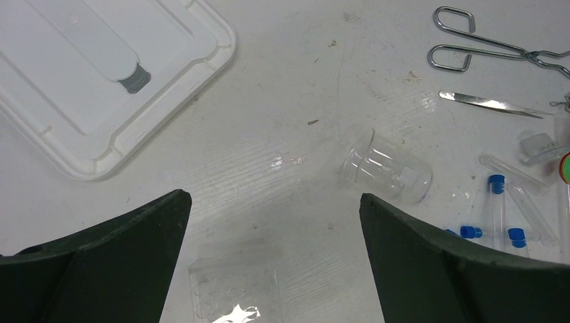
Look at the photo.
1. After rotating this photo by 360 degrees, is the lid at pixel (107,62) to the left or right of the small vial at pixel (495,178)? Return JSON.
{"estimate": "left"}
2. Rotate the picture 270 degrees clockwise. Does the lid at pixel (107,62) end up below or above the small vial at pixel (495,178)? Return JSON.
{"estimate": "below"}
